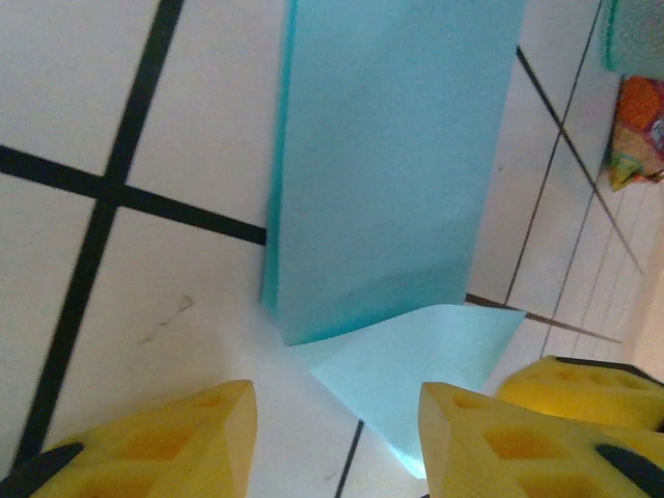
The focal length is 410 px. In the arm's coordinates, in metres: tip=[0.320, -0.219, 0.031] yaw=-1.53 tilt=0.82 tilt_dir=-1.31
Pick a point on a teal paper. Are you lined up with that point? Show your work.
Teal paper: at (375, 367)
Where the gripper would land if it went straight down: (276, 364)
Error right in the image ~ 0.036 m
Error up in the image ~ -0.015 m
Image right, in the arm's axes = (cos(yaw), sin(yaw)) = (cos(-1.53), sin(-1.53)) = (0.041, -0.999)
Image up, in the arm's axes = (-sin(yaw), cos(yaw)) = (0.999, 0.041)
Move = error right * image right + error up * image up = 0.036 * (0.041, -0.999) + (-0.015) * (0.999, 0.041) = (-0.014, -0.037) m
New position = tip + move = (0.320, -0.219) + (-0.014, -0.037) = (0.306, -0.256) m
Length of the move = sqrt((-0.014)**2 + (-0.037)**2) = 0.040 m
Lined up (within 0.02 m)? 0.040 >= 0.02, so no
